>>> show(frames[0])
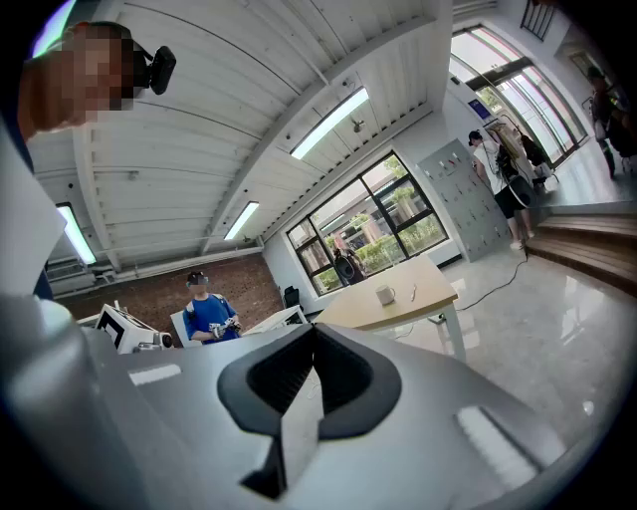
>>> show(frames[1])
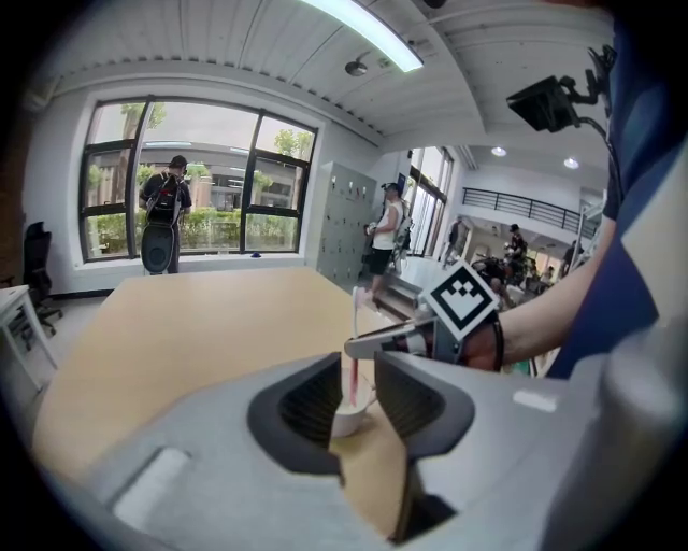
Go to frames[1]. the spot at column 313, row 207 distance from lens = 2.23 meters
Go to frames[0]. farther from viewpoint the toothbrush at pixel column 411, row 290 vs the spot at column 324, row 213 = The spot at column 324, row 213
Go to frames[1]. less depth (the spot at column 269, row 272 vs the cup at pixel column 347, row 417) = The cup at pixel column 347, row 417
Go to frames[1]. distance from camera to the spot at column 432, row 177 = 4.46 meters
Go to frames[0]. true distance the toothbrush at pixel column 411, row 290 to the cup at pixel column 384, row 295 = 0.17 meters
